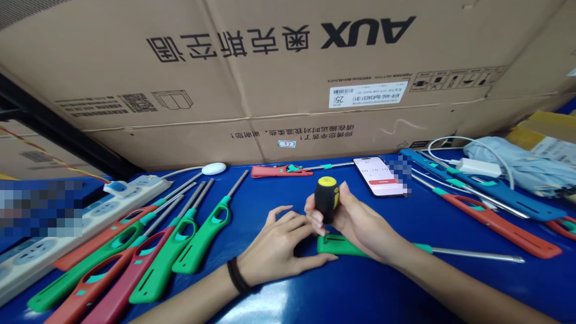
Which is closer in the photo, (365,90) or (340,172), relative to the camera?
(365,90)

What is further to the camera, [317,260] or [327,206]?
[317,260]

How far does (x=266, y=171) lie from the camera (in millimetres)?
394

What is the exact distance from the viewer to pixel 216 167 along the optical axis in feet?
1.415

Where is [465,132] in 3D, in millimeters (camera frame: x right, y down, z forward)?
(484, -107, 401)

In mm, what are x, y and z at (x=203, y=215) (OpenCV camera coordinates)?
(-168, 142, 328)

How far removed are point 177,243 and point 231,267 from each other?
12.3 centimetres

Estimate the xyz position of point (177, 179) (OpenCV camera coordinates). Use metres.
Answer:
(-0.284, 0.062, 0.431)

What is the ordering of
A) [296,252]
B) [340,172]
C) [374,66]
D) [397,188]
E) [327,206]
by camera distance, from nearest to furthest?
1. [327,206]
2. [296,252]
3. [374,66]
4. [397,188]
5. [340,172]

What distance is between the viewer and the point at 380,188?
1.047 ft

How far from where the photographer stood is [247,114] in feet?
1.109

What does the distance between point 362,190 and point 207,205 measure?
0.339 m

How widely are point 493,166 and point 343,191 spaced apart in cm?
44.2

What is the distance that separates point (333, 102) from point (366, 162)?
0.692 ft

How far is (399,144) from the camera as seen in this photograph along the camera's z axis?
1.372 ft

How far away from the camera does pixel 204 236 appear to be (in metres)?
0.265

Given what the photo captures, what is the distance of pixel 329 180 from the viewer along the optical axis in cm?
14.7

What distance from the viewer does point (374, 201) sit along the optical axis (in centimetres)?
30.7

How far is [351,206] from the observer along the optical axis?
151 mm

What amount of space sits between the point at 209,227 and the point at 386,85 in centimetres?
46.3

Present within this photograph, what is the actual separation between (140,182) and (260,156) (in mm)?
288

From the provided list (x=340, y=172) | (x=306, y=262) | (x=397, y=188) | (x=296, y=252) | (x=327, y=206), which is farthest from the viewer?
(x=340, y=172)

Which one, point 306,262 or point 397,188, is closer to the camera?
point 306,262
